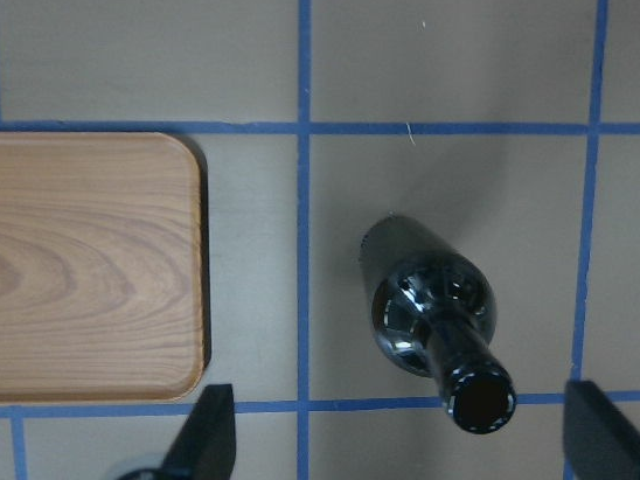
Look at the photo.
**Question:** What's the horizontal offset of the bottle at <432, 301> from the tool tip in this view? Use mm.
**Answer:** Maybe 29 mm to the right.

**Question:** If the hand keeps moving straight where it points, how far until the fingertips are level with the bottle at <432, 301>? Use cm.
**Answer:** That'd be 12.5 cm.

